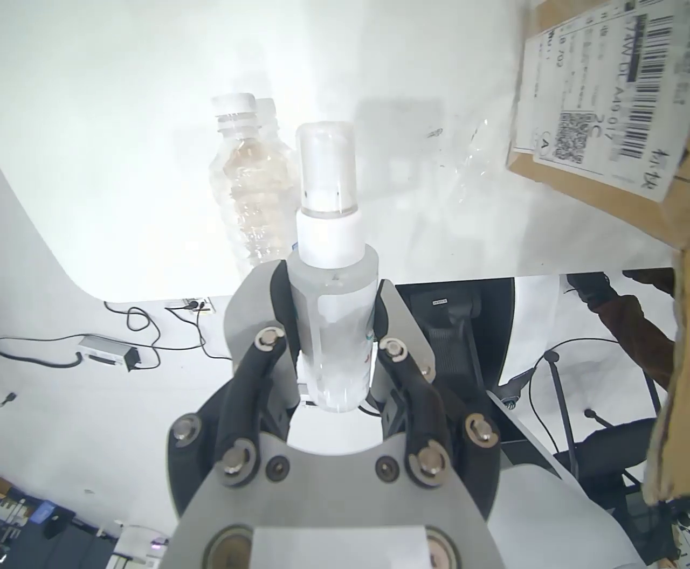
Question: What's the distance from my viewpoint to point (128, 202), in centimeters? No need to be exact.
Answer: 25 cm

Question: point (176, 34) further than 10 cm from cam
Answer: yes

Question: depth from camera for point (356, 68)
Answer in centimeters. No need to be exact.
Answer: 19 cm

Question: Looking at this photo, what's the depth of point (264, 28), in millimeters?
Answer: 175 mm

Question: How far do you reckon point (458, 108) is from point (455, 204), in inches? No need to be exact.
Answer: 3 in

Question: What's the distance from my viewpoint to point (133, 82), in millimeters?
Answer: 193 mm

